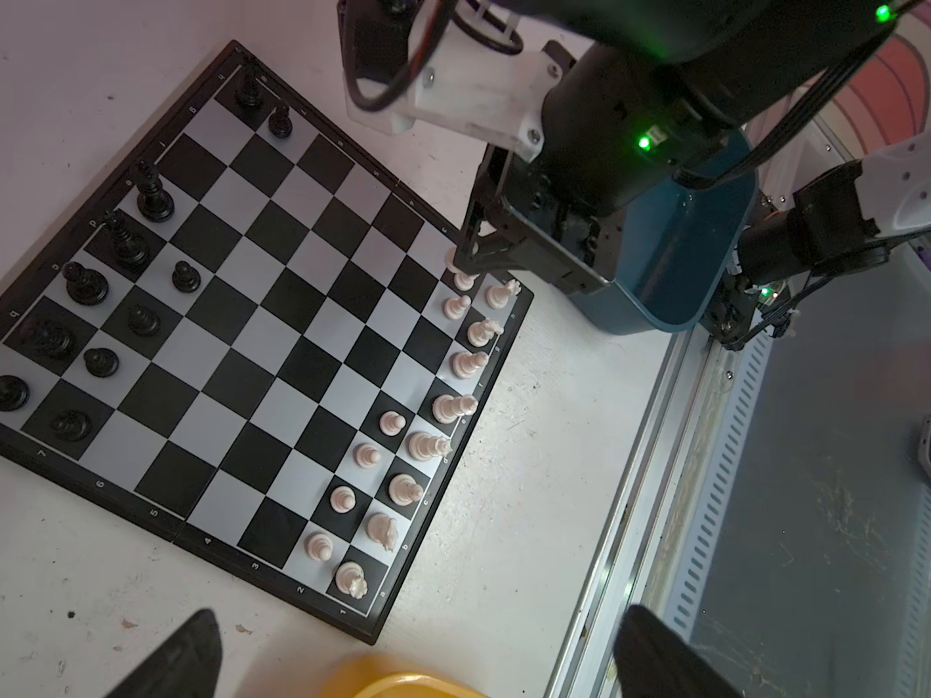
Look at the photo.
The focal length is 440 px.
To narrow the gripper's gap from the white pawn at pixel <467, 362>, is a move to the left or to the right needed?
right
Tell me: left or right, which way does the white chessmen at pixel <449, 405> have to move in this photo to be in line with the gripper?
left
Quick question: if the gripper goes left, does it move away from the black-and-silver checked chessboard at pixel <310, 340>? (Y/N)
N
